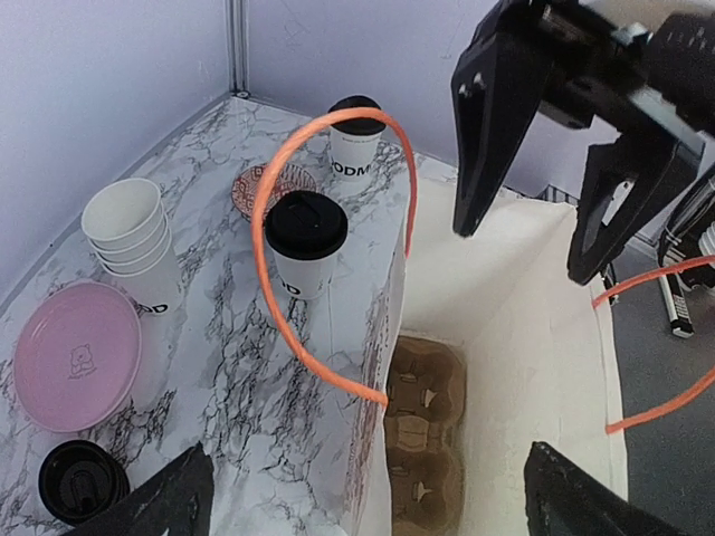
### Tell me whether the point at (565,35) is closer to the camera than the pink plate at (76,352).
Yep

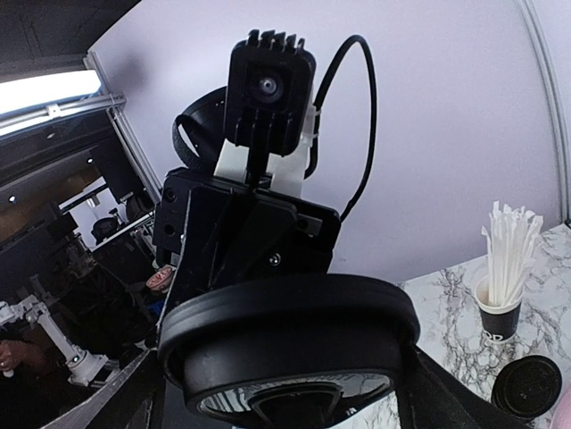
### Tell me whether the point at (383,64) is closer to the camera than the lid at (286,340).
Nope

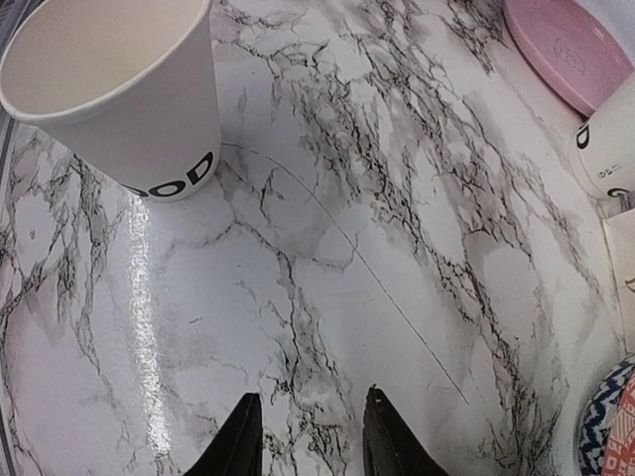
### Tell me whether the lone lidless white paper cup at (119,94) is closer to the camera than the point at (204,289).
Yep

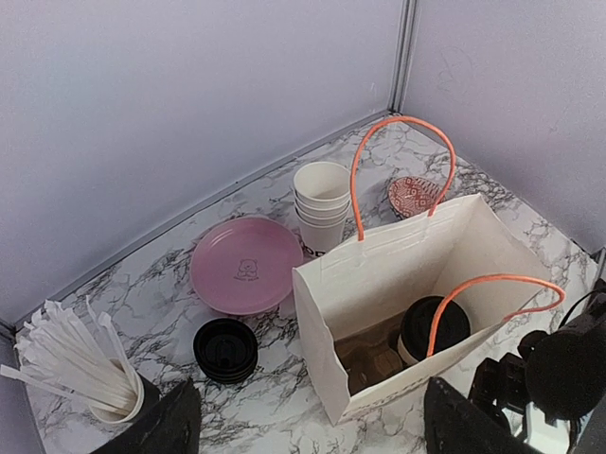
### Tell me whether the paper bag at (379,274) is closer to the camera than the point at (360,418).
Yep

